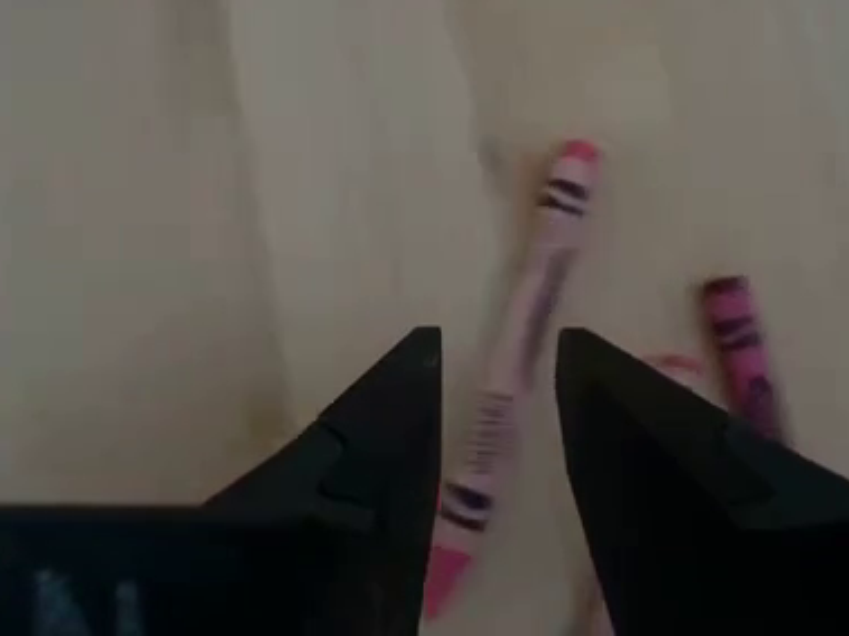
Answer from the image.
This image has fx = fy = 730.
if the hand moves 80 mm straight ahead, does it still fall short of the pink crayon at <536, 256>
No
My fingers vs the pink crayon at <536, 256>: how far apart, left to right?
It's 8 mm to the right.
